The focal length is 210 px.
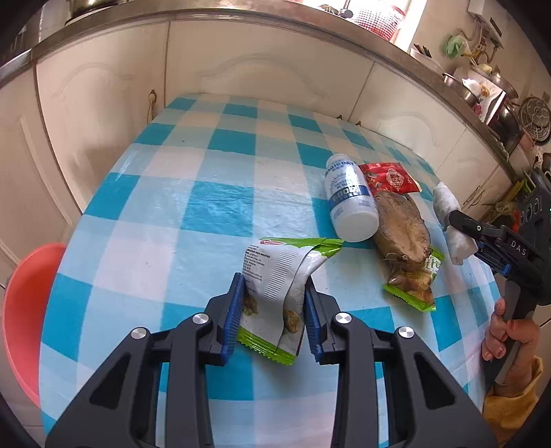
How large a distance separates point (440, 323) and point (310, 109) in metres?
0.432

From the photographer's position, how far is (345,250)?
0.562 feet

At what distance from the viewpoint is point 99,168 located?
0.428m

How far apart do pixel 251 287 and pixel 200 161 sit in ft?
0.479

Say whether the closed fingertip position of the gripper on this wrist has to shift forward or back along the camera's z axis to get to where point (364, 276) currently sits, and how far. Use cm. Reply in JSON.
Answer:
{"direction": "forward", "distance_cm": 2.8}

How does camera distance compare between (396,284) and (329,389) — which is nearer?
(329,389)

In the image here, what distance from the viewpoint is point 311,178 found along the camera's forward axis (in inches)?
8.92

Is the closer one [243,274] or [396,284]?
[243,274]

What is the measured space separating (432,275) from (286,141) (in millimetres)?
236

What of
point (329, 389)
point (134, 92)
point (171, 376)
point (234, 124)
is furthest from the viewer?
point (134, 92)

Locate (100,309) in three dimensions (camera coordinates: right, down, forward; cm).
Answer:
(-10.9, 5.3, 9.2)

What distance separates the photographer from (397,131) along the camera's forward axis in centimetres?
43.0

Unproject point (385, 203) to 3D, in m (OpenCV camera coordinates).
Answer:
(0.111, -0.022, 0.185)

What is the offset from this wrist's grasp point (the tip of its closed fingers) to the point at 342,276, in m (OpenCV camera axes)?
(0.055, 0.005, 0.024)

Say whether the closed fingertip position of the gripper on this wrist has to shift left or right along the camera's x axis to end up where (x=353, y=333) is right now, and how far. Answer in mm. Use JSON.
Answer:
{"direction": "right", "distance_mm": 30}

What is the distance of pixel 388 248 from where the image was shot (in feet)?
0.517

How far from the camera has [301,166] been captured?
236 mm

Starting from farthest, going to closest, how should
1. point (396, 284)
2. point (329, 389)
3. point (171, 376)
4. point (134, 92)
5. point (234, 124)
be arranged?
point (134, 92), point (234, 124), point (396, 284), point (329, 389), point (171, 376)

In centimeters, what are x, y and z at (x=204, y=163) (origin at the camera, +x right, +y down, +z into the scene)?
(-6.9, -6.2, 20.0)

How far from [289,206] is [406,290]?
128 mm

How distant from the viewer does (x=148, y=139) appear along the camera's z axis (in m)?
0.209

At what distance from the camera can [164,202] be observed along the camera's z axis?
158 millimetres

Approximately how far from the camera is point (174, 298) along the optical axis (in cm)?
11.4

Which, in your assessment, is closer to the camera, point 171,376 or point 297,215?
point 171,376

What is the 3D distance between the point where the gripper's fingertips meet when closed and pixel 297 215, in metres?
0.072

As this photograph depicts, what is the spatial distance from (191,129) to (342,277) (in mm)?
246

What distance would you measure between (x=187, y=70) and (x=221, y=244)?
0.362 m
